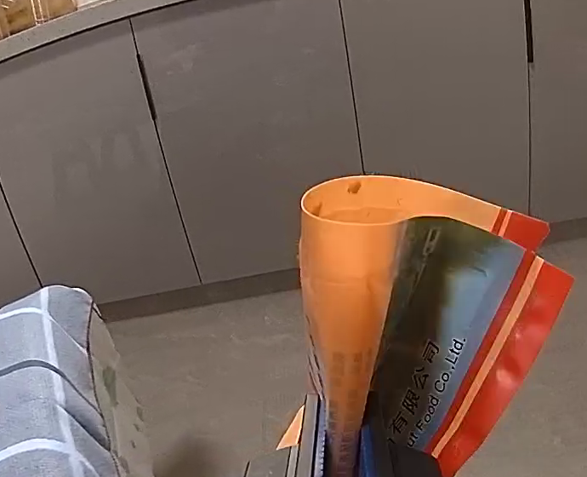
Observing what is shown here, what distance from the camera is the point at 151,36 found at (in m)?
1.00

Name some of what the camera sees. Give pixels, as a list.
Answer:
- orange snack bag [393, 317]

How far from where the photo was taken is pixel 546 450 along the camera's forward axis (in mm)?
752

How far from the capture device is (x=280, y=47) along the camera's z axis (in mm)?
1025

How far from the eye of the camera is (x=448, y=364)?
0.350 feet

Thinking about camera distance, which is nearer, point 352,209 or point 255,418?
point 352,209

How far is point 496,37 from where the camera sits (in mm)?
1016

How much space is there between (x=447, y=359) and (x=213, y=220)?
1.12 metres

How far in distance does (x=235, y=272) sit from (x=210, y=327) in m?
0.14

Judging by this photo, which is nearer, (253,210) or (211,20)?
(211,20)

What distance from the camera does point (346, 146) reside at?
3.704 feet

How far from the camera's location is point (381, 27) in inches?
39.76

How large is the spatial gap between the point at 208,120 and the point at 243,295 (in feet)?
1.48

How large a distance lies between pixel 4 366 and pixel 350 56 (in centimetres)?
88.1

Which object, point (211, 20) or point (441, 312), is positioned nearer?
point (441, 312)

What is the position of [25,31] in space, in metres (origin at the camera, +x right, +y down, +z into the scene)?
(-0.578, -0.450, 0.964)

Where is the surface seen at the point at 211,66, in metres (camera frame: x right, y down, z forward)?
(-0.172, -0.355, 1.036)

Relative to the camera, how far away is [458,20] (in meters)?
1.00
